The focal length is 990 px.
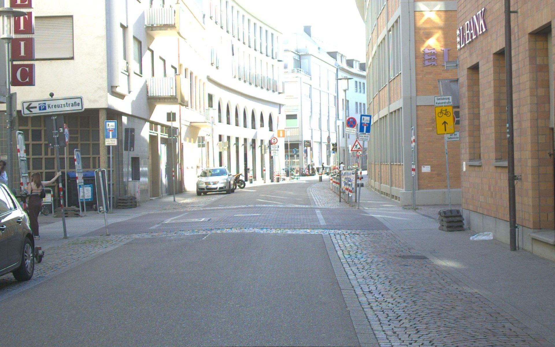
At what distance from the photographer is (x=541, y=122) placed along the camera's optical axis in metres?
15.9

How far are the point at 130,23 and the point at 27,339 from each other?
27401mm

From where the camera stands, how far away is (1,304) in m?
11.5

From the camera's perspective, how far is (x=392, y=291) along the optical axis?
1209 centimetres

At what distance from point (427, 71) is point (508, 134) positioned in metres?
15.5

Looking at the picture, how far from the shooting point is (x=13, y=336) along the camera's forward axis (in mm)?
9058

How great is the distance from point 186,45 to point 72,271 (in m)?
40.3

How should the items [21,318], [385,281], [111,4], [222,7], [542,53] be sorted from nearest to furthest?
[21,318], [385,281], [542,53], [111,4], [222,7]

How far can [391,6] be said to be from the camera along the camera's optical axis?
41.7 m

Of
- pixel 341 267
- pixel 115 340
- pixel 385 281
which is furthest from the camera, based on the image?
pixel 341 267

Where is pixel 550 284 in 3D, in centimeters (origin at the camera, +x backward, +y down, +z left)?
(-1256, 144, -348)

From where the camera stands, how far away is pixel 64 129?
35.9 metres

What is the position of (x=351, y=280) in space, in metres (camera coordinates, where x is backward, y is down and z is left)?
(-13.12, 1.46, -1.01)

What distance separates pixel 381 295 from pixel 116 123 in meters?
23.9

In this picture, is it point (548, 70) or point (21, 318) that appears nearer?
point (21, 318)

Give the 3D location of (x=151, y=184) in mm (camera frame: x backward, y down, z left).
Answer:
(-42162, 632, 5284)

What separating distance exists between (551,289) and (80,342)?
19.9ft

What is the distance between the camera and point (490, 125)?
21944 mm

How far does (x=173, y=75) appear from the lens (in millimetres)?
49449

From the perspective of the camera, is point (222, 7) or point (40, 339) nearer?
point (40, 339)

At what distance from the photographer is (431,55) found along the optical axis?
112ft

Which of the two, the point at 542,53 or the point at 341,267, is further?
the point at 542,53

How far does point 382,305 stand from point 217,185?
40402 millimetres
